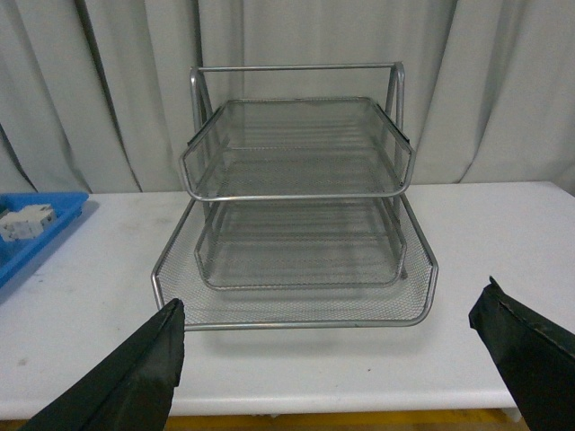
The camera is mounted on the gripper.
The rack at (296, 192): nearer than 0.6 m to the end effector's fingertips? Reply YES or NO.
YES
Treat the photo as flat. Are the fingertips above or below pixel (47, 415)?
above
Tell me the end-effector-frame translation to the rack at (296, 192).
right: 0.001 m; down: 0.102 m; forward: 0.281 m
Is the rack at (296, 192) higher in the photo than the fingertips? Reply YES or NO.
YES
